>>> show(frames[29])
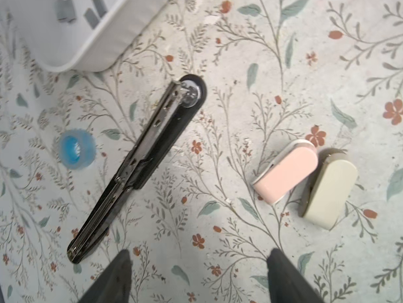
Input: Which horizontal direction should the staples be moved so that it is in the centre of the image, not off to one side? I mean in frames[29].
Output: right
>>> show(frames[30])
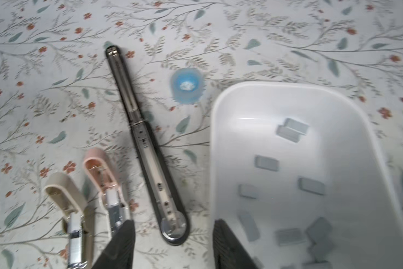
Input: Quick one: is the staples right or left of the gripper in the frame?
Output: right
